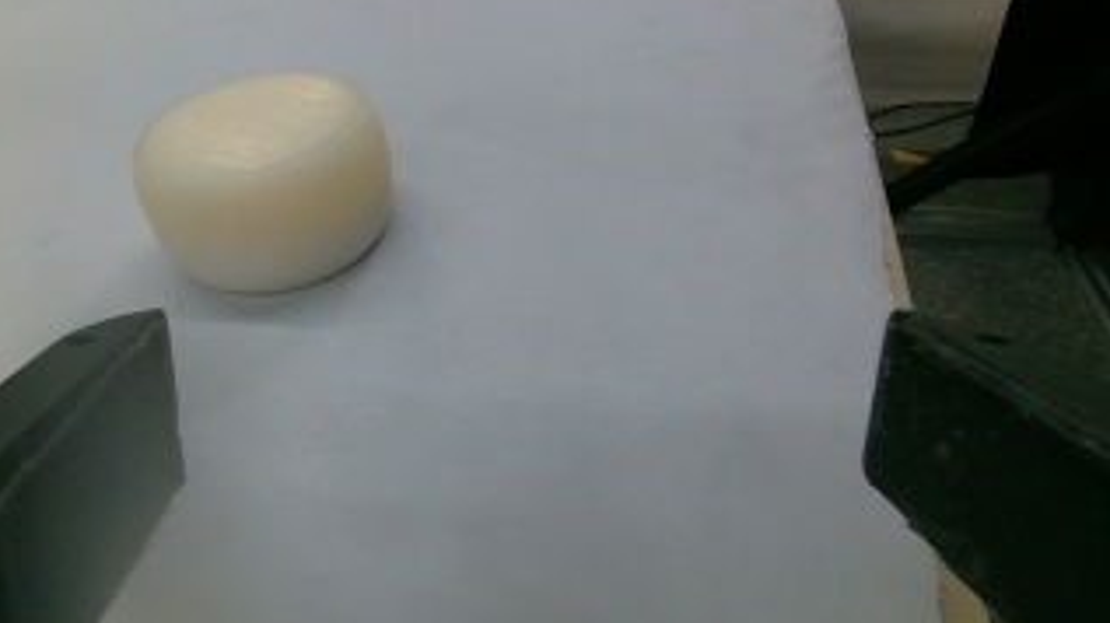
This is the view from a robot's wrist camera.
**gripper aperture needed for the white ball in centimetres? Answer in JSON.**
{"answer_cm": 6.1}

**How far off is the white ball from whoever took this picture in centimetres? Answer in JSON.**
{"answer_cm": 18.3}

